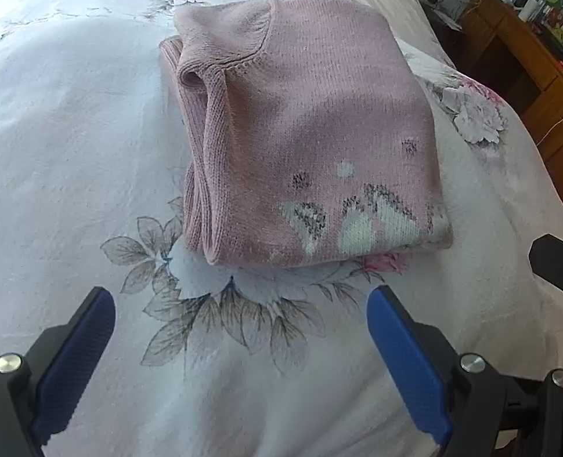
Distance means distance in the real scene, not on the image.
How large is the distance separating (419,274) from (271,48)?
0.736 ft

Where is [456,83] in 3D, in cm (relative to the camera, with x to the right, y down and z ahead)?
(33.2, -25.8, 56.6)

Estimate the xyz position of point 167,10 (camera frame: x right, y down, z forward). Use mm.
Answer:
(-255, -504, 685)

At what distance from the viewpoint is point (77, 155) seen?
0.26 meters

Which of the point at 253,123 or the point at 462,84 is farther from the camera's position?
the point at 462,84

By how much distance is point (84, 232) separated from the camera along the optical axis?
0.763ft

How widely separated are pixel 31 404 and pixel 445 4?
266.7 centimetres

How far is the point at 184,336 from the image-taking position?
21.9 centimetres

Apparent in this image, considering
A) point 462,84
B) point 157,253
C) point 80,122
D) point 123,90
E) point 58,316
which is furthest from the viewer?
point 462,84

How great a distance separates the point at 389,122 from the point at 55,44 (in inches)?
14.13

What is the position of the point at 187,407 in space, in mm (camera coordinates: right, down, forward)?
(-56, 114, 200)

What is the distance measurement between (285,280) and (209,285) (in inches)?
2.13

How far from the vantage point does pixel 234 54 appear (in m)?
0.24

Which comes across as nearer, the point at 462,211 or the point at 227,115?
the point at 227,115

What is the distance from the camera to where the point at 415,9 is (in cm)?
120.8

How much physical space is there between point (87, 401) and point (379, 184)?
0.800 ft

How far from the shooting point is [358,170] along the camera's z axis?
249mm

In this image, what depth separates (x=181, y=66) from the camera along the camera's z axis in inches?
8.48

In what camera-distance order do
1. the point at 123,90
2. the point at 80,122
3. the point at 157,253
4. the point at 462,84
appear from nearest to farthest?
the point at 157,253, the point at 80,122, the point at 123,90, the point at 462,84

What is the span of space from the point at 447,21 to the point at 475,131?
1761mm

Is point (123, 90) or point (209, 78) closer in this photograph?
point (209, 78)

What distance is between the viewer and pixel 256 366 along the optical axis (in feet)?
0.73

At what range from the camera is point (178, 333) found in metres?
0.22
